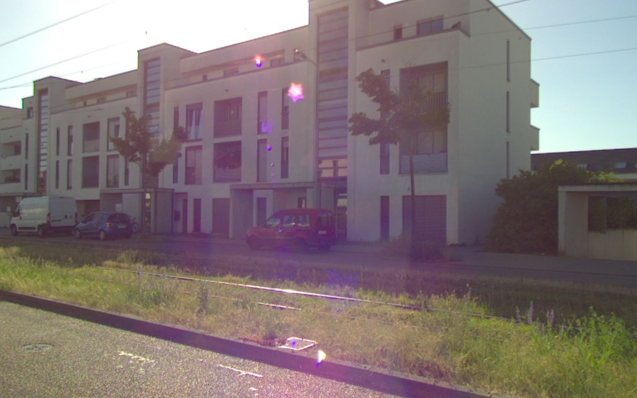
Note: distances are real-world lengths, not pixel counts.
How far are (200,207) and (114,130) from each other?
11658 millimetres

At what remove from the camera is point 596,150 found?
234 ft

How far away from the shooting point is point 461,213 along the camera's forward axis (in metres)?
26.2

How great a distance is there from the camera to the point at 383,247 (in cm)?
2460

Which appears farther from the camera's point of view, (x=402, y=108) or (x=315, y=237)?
(x=315, y=237)

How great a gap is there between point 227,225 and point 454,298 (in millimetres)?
26585

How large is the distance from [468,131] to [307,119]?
876cm

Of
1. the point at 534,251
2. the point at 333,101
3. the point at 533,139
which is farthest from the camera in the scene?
the point at 533,139

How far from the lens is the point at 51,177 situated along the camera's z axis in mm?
46802

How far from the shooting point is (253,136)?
33.4 meters

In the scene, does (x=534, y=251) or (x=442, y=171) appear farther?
(x=442, y=171)

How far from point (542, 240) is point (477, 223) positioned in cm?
558

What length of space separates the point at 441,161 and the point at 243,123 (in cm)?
1294

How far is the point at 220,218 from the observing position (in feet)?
114

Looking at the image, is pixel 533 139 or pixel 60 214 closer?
pixel 60 214

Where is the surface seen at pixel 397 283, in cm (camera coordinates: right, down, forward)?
(171, 178, 1220)

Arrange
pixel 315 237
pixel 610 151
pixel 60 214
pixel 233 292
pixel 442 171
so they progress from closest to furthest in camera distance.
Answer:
pixel 233 292 → pixel 315 237 → pixel 442 171 → pixel 60 214 → pixel 610 151

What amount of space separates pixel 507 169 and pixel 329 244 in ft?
48.5

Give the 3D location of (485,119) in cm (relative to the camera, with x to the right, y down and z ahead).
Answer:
(851, -395, 2921)

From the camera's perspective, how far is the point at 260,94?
3329 centimetres

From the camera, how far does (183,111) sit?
1461 inches

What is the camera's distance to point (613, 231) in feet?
86.4

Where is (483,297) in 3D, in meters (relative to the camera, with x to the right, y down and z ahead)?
(2.89, 1.69, 10.05)
